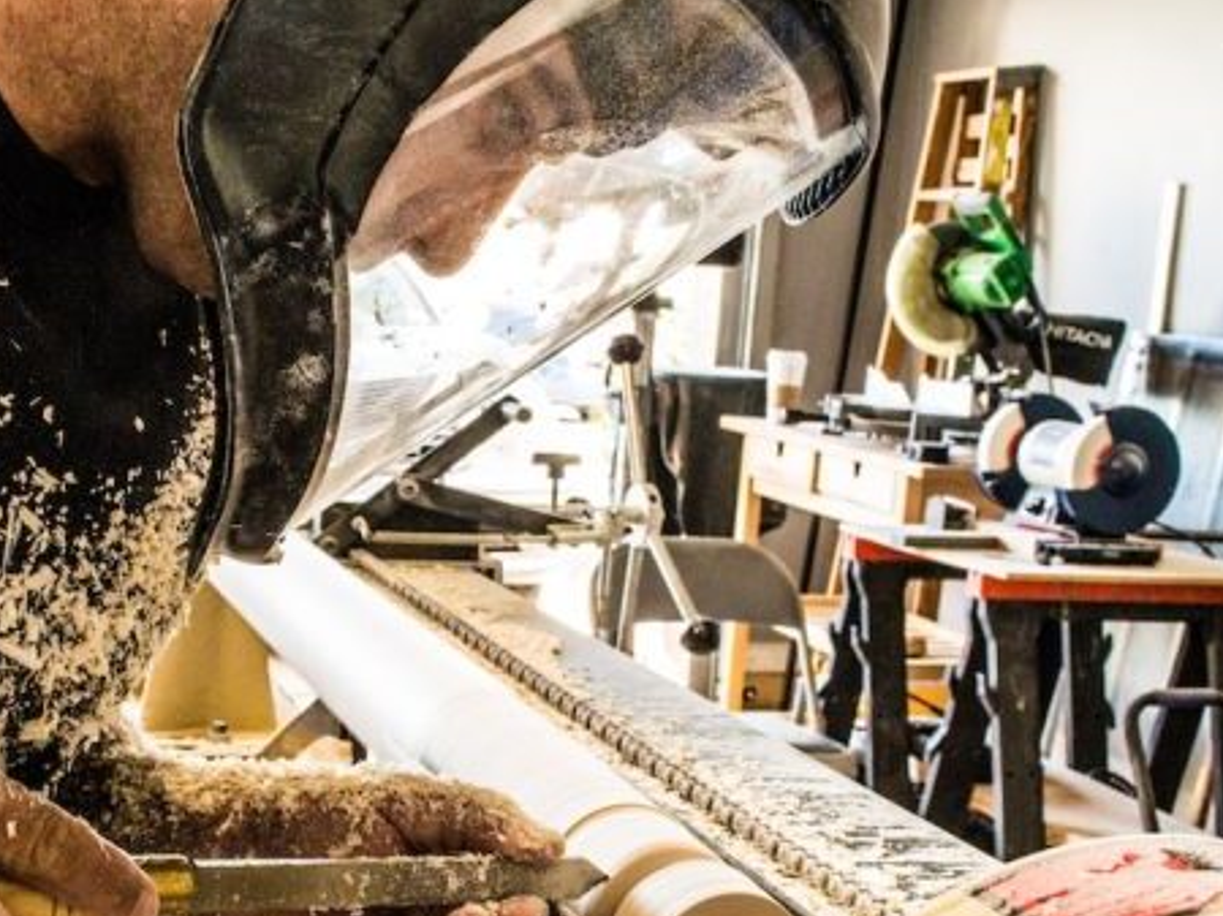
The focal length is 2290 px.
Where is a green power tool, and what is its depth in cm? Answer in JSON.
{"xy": [990, 300], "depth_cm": 459.9}
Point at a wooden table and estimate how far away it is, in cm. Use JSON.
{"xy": [1028, 667], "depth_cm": 371.8}
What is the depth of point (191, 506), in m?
1.629
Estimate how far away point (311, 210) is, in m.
1.493
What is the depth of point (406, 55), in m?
1.475
